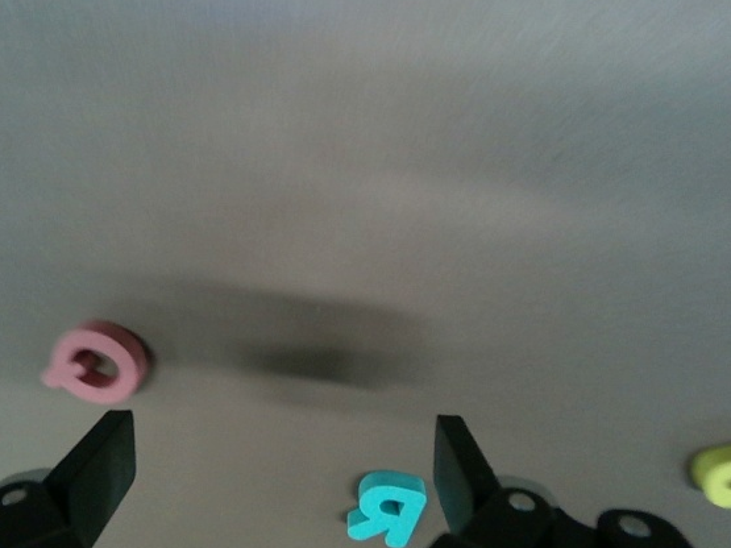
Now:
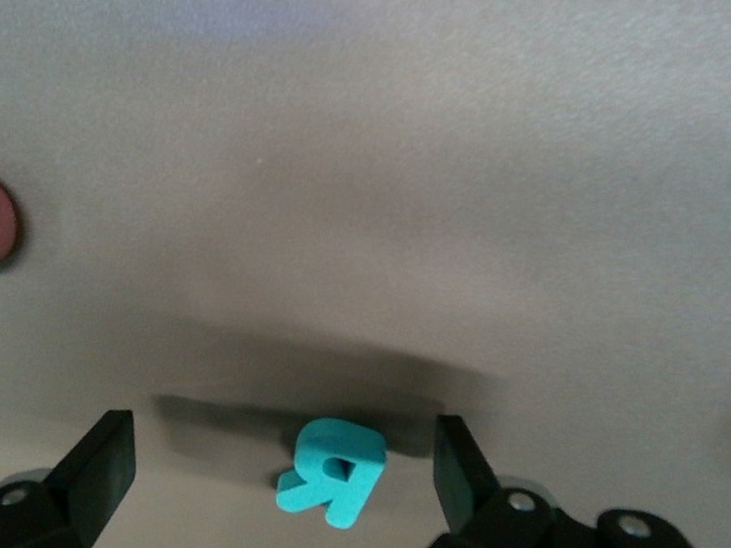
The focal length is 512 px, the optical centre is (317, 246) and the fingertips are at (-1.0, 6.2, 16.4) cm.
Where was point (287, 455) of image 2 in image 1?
[353, 498]
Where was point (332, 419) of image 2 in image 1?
[383, 471]
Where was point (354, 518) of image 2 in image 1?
[406, 540]
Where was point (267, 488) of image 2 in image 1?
[340, 521]
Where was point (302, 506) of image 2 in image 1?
[367, 535]
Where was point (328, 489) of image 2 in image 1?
[385, 522]
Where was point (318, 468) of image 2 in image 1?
[376, 507]
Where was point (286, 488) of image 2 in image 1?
[354, 523]
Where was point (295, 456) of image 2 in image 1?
[359, 500]
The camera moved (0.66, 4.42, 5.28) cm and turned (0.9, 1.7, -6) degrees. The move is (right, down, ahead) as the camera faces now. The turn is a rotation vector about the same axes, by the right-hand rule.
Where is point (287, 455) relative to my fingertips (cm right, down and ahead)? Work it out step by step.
Match in image 1: (353, 498)
Lens distortion: small
Corrected for the turn = (353, 498) rotated by (-0.9, -1.7, 6) degrees = (311, 509)
Disparity in y = 509 - 455 = 54 px
Pixels from centre = 509 - 246 = 263 px
Depth = (focal length · move down - pixels from centre · move ahead) / disparity = (512 · 4.42 - 263 · 5.28) / 54 = (2263.04 - 1388.64) / 54 = 874.4 / 54 = 16.2 cm
Right of the camera = (x - centre x) · depth / focal length = (287 - 317) · 16.2 / 512 = -0.9 cm
Down from the camera = (y - centre y) · depth / focal length = (455 - 246) · 16.2 / 512 = 6.6 cm
Offset = (right, down, depth) - fingertips = (-0.9, 6.6, 16.2) - (-1.0, 6.2, 16.4) = (0.1, 0.4, -0.2) cm
Between the fingers? yes
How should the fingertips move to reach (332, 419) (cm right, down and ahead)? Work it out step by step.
Match in image 1: (383, 471)
Lens distortion: small
Corrected for the turn = (383, 471) rotated by (-0.9, -1.7, 6) degrees = (344, 485)
Disparity in y = 485 - 419 = 66 px
Pixels from centre = 485 - 246 = 239 px
Depth = (focal length · move down - pixels from centre · move ahead) / disparity = (512 · 4.42 - 239 · 5.28) / 66 = (2263.04 - 1261.92) / 66 = 1001.12 / 66 = 15.2 cm
Right of the camera = (x - centre x) · depth / focal length = (332 - 317) · 15.2 / 512 = 0.4 cm
Down from the camera = (y - centre y) · depth / focal length = (419 - 246) · 15.2 / 512 = 5.1 cm
Offset = (right, down, depth) - fingertips = (0.4, 5.1, 15.2) - (-1.0, 6.2, 16.4) = (1.4, -1.1, -1.2) cm
Between the fingers? maybe
